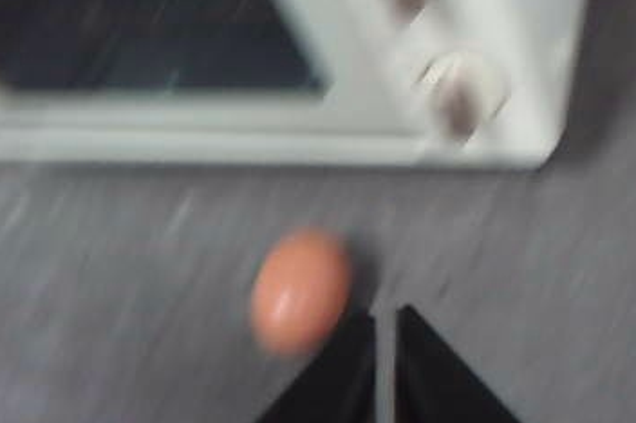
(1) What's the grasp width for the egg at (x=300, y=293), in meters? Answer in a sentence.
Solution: The breadth of the egg at (x=300, y=293) is about 0.04 m.
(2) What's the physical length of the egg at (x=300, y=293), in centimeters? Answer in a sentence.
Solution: The actual length of the egg at (x=300, y=293) is close to 6 cm.
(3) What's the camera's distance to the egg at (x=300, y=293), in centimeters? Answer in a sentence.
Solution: Seen from the camera, the egg at (x=300, y=293) lies at a depth of 36 cm.
